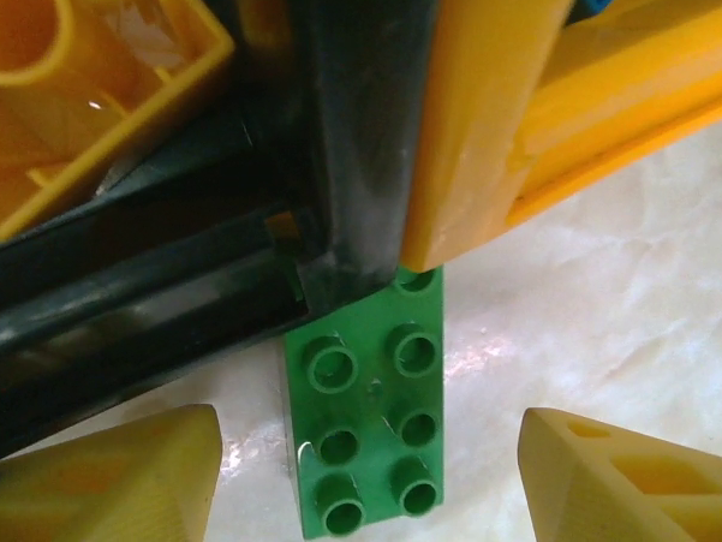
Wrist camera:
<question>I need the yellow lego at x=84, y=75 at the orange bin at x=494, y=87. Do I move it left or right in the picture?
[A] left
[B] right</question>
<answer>[B]</answer>
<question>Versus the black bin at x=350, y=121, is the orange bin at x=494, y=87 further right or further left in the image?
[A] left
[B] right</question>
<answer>[B]</answer>
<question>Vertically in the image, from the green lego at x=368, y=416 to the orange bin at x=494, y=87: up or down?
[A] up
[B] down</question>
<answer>[A]</answer>
